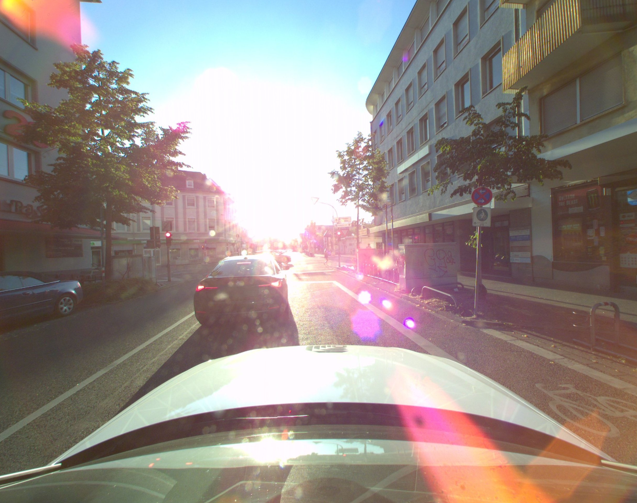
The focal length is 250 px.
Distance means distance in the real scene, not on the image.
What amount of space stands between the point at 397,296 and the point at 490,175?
4.21 meters

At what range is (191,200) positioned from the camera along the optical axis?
130 feet

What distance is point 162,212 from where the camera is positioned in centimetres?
3749

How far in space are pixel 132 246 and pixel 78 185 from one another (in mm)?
31291

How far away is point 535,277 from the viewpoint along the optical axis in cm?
916

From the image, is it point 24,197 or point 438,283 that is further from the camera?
point 24,197

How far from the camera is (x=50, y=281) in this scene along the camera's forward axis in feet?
22.8

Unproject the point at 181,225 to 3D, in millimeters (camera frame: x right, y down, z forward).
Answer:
(-20712, -3852, 38686)

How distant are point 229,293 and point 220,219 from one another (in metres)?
39.9

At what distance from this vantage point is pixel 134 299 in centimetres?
978

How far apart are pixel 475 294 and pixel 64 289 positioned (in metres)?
11.2

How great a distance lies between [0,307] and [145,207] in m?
8.61

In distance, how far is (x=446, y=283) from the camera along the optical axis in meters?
8.32

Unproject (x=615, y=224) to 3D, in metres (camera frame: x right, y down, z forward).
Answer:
(8.25, -0.73, 6.86)

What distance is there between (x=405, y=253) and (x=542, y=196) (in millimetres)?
5276

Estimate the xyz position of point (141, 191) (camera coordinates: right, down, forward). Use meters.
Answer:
(-6.83, -2.28, 9.89)

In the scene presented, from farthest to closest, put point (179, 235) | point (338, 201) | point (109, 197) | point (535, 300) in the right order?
point (179, 235), point (338, 201), point (109, 197), point (535, 300)

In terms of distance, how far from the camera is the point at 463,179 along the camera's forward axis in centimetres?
658

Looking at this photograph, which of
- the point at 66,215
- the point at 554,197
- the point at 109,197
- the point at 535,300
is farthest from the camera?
the point at 109,197

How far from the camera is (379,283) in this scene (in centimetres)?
1088

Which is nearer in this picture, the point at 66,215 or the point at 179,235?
the point at 66,215

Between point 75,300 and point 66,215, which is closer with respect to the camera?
point 75,300

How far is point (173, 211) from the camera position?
3819cm
